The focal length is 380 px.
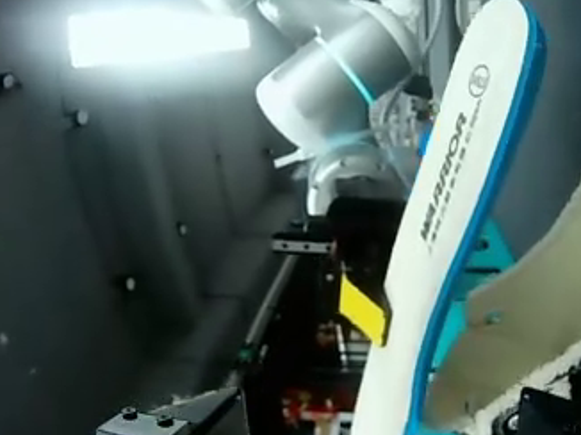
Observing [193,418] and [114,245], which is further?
[114,245]

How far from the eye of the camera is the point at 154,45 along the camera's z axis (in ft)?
7.267

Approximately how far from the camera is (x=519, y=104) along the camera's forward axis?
0.079 m

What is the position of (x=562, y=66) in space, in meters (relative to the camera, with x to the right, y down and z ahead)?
(0.219, -0.140, 0.242)

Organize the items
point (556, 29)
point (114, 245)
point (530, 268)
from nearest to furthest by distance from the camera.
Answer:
point (530, 268), point (556, 29), point (114, 245)

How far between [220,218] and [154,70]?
1.826m

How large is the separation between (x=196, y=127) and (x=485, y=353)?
12.842 ft

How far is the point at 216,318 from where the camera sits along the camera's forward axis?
362.5 centimetres

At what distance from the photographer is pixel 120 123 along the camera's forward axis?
279.5cm

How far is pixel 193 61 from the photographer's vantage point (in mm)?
3602

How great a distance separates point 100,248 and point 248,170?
2.563 m

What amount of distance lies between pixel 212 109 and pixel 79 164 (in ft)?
6.221

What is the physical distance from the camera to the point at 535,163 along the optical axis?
33.1 cm

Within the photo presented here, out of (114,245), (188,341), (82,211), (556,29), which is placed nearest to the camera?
(556,29)

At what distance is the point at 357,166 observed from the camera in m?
0.343

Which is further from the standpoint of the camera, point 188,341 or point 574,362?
point 188,341

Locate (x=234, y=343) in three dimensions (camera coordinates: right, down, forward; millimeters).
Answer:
(-582, 1193, 3515)

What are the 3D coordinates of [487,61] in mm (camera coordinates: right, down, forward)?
(59, -52, 101)

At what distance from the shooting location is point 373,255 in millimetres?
240

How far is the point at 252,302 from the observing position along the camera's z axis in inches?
158.07

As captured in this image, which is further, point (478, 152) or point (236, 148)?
point (236, 148)

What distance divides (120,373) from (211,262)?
1671 millimetres

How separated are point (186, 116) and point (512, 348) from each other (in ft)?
12.450
